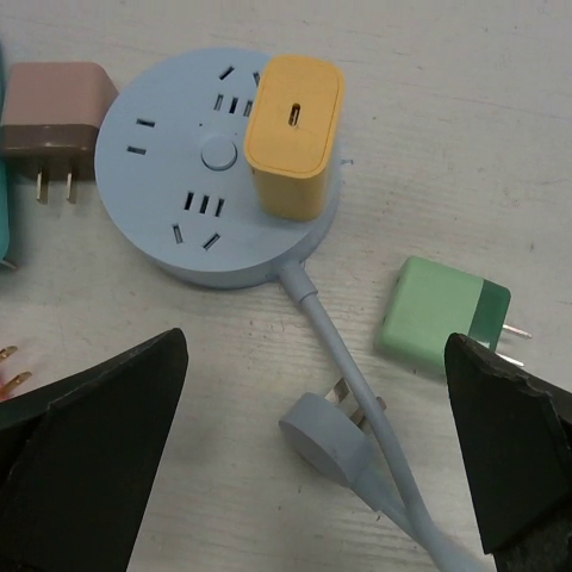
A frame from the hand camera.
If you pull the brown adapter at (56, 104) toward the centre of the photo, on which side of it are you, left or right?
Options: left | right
right
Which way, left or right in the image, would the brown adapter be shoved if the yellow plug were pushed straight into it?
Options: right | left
left
